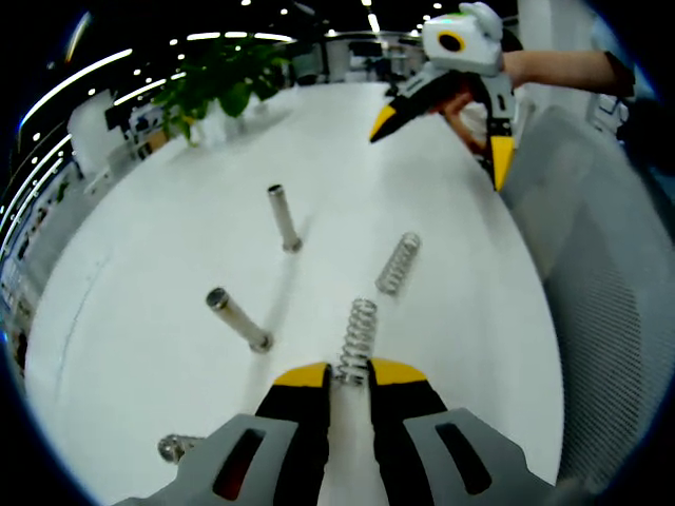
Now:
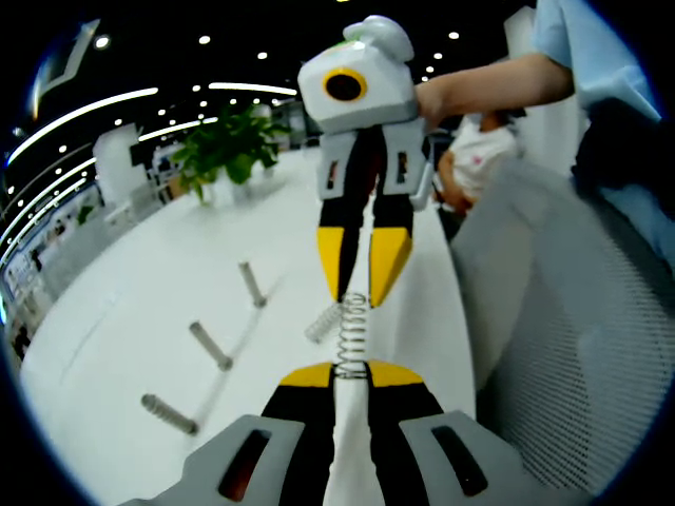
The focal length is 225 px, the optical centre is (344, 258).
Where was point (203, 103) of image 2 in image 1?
[180, 56]
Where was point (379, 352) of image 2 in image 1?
[465, 301]
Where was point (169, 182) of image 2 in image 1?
[148, 139]
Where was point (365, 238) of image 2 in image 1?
[403, 168]
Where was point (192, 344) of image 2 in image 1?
[203, 316]
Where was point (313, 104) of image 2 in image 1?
moved
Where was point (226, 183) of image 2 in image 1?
[218, 118]
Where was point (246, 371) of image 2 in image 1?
[296, 348]
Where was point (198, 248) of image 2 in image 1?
[192, 190]
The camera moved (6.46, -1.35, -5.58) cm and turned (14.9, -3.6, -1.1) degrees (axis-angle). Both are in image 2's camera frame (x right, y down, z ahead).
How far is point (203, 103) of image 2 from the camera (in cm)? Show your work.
In image 1: (180, 56)
Lens distortion: too large to triangulate
Depth by eye ≈ 365.1 cm
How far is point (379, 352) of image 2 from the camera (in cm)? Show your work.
In image 1: (465, 301)
Lens distortion: too large to triangulate
Depth by eye ≈ 18.0 cm
